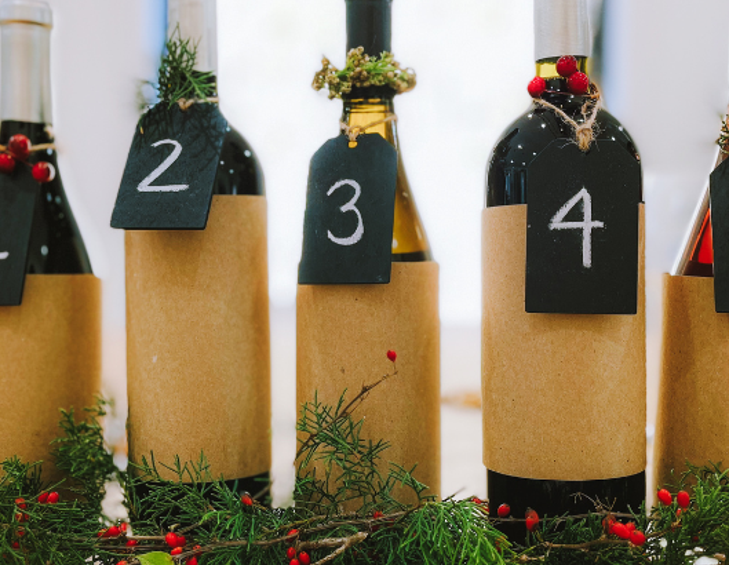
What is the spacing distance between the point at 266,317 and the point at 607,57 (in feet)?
9.87

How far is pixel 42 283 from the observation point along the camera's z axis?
1.70 ft

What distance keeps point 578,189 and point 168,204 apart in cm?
25

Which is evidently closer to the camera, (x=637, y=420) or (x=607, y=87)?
(x=637, y=420)

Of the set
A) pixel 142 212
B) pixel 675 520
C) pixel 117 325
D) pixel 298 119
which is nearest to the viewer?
pixel 675 520

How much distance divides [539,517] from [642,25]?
3.02m

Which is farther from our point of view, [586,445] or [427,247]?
[427,247]

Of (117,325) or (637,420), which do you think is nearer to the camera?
(637,420)

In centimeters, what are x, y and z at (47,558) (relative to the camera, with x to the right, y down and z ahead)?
(-18, 15, 41)

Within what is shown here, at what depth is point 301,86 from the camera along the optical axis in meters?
3.19

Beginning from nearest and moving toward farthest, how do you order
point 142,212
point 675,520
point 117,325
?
1. point 675,520
2. point 142,212
3. point 117,325

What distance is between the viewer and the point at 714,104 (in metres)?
2.91

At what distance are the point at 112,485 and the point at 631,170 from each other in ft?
1.74

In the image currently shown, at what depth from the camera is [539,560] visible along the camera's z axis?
38cm

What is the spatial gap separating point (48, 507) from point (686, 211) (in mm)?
995

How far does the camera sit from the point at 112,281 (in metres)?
2.81

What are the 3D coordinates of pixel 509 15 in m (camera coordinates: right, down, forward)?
(0.60, -1.11, 3.13)

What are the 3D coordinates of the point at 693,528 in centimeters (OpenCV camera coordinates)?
(17, 13, 39)

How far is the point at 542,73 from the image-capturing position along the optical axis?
465mm

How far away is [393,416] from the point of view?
0.48m

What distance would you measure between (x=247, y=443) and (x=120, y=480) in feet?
0.29

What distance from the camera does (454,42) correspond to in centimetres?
314

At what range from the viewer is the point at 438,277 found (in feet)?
1.70
